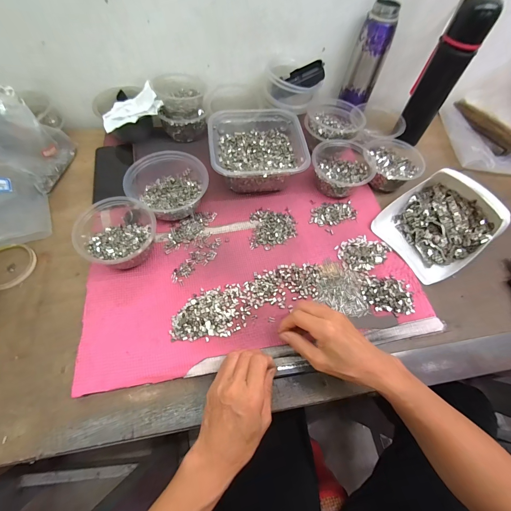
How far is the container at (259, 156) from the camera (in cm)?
53.0
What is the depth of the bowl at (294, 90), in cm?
55.9
